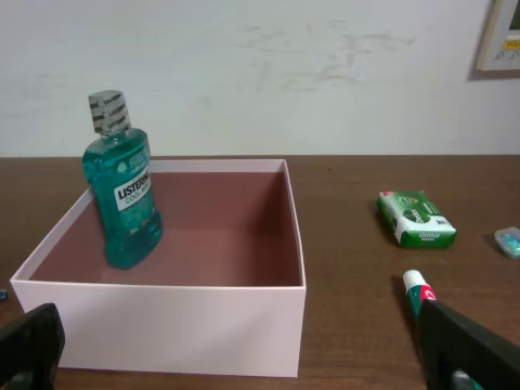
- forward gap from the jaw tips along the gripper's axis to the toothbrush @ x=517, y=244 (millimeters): 241
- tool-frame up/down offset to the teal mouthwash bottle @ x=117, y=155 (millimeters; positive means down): 28
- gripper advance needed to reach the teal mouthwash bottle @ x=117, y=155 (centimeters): 22.6
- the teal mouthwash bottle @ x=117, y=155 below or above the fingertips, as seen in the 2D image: above
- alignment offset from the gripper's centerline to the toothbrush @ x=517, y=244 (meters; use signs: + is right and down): [0.299, 0.129]
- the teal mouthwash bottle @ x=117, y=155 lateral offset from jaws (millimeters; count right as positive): -102
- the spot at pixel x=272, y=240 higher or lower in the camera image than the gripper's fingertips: higher
